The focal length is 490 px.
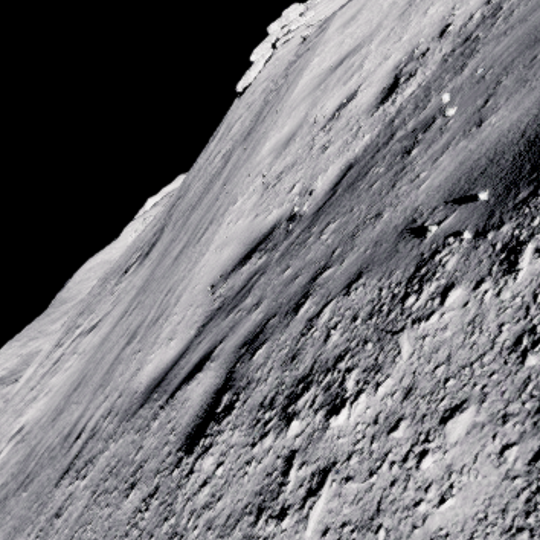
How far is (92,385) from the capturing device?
9.47 m

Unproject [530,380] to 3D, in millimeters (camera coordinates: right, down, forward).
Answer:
(597, 256, 1092)

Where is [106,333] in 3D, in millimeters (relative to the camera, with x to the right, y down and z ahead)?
(-5323, 2101, 15972)

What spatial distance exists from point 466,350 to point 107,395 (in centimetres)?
643

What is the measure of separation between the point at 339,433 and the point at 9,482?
12.1 metres

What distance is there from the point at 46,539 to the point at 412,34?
6822 millimetres

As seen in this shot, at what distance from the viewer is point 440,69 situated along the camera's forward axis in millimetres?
4621

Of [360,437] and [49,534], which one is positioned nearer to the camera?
[360,437]

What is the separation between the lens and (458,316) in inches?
57.1

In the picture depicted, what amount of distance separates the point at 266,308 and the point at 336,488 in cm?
198

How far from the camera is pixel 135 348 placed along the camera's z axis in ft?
24.0

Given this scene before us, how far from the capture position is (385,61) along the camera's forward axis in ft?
20.2

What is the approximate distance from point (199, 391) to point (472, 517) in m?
2.49

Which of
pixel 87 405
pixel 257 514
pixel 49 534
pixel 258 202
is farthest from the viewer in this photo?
pixel 87 405

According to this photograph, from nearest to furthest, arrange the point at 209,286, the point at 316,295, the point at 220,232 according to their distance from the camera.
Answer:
the point at 316,295, the point at 209,286, the point at 220,232

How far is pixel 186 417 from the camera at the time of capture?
318 cm

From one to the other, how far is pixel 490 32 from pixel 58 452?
317 inches

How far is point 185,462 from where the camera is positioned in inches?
106

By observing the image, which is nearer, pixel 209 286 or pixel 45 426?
pixel 209 286

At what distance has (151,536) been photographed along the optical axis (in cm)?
245

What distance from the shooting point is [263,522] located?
167cm

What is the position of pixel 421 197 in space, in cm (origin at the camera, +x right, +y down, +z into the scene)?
(74, -35, 238)

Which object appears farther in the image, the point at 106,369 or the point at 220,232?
the point at 106,369
